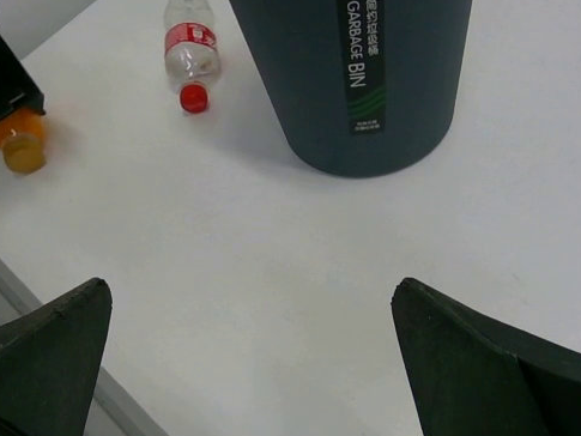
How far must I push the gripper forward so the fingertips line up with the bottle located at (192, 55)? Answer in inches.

approx. 14.6 in

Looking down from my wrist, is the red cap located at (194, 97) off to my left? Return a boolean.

true

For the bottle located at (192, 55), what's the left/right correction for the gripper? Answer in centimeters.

left: 6.4 cm

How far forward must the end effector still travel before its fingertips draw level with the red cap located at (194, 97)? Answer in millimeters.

approx. 327 mm

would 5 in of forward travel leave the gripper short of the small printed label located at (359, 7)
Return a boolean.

true

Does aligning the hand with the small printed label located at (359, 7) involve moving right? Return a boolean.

true

